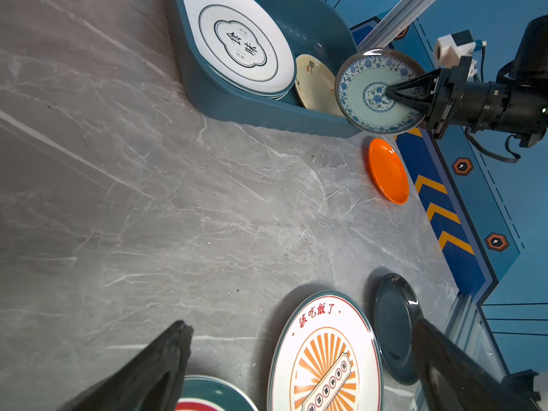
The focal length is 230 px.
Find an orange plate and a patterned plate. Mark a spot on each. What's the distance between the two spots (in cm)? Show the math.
Orange plate: pixel (386, 166), depth ~ 53.8 cm
Patterned plate: pixel (374, 69), depth ~ 36.9 cm
Difference across the image ~ 14.5 cm
Depth difference = 53.8 - 36.9 = 16.9 cm
Total distance = sqrt(difference across the image**2 + depth difference**2) = sqrt(14.5**2 + 16.9**2) = 22.3 cm
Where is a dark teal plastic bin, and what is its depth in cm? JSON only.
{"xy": [315, 30], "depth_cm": 47.0}
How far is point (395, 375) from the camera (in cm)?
33.5
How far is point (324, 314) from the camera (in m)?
0.299
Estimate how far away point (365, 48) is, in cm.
68.6
